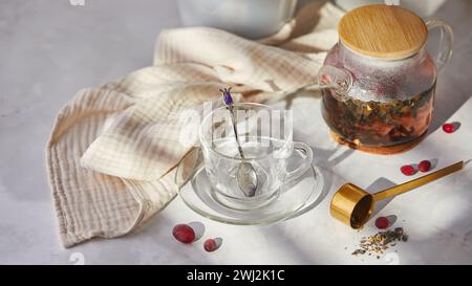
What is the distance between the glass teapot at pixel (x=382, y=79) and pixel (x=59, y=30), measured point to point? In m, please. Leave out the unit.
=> 0.48
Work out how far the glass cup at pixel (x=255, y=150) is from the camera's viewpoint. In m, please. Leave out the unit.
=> 1.36
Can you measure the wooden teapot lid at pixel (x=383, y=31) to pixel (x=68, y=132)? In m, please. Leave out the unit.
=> 0.36
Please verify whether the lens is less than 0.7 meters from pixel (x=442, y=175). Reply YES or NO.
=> NO
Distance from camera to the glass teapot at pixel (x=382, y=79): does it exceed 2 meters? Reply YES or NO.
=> NO
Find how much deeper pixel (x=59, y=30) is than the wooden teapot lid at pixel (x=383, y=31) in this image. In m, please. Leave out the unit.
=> 0.30
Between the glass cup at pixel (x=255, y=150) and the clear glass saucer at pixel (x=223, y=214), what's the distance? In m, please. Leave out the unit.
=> 0.09
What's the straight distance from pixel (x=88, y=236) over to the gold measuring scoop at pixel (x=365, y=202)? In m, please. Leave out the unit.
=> 0.28
